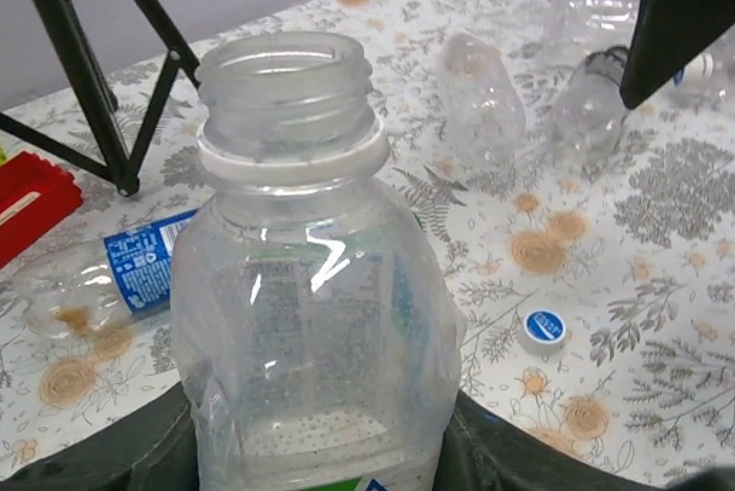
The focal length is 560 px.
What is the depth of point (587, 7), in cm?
65.2
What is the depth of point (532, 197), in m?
0.48
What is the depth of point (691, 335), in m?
0.39
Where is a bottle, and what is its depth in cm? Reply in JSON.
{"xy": [317, 326], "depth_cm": 8.7}
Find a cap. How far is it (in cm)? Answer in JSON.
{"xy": [542, 333], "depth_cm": 38.0}
